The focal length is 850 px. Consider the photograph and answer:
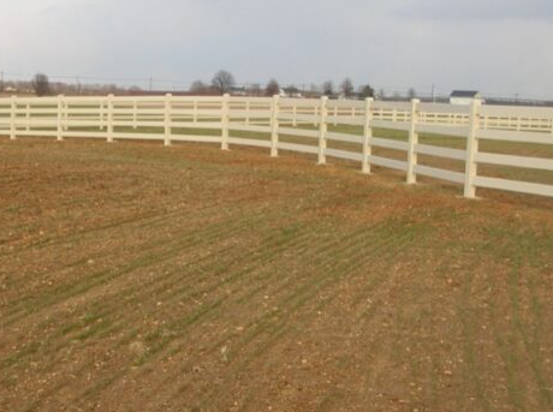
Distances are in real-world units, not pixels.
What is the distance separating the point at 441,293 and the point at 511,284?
82 centimetres

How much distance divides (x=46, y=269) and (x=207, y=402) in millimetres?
3624

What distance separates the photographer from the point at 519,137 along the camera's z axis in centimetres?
1261

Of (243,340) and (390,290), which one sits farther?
(390,290)

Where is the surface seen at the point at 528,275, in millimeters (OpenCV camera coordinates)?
(2438, 675, 8425)

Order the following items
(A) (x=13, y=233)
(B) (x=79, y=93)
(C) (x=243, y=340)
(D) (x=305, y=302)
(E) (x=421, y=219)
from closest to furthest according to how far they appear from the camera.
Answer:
(C) (x=243, y=340), (D) (x=305, y=302), (A) (x=13, y=233), (E) (x=421, y=219), (B) (x=79, y=93)

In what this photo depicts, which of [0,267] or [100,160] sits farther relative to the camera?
[100,160]

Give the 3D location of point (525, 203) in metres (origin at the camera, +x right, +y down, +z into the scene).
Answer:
(3.94, -0.04, 13.70)

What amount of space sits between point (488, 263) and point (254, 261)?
7.97 ft

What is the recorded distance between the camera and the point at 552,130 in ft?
106

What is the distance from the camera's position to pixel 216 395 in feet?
16.7

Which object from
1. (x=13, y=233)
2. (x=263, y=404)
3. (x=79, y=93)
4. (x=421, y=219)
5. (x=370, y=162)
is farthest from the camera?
(x=79, y=93)

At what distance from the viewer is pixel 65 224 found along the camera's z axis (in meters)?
10.5

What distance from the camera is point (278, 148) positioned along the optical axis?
2188 cm

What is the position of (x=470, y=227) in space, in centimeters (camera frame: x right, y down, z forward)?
(248, 27, 1105)

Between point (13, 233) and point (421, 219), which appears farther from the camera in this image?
point (421, 219)

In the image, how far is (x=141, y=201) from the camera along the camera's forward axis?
12466 millimetres

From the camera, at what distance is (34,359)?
5612mm

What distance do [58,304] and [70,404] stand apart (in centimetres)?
212

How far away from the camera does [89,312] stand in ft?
22.0

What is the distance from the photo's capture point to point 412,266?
346 inches

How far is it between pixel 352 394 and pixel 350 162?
1562 cm

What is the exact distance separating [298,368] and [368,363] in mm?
492
